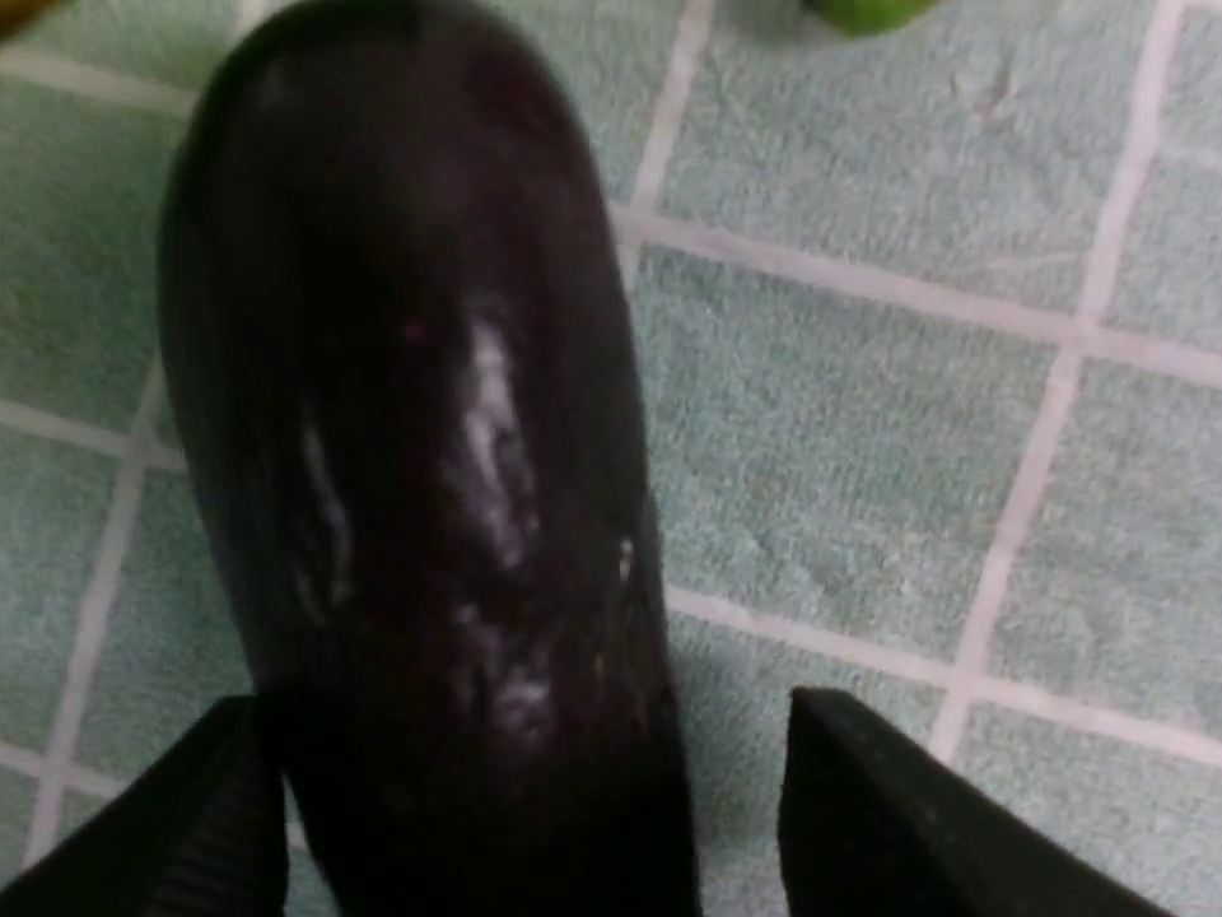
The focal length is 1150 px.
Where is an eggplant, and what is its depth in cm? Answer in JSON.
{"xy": [401, 352], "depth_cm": 9.4}
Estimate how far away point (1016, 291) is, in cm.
12.7
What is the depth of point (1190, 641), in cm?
12.8
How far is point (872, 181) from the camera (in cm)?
12.8
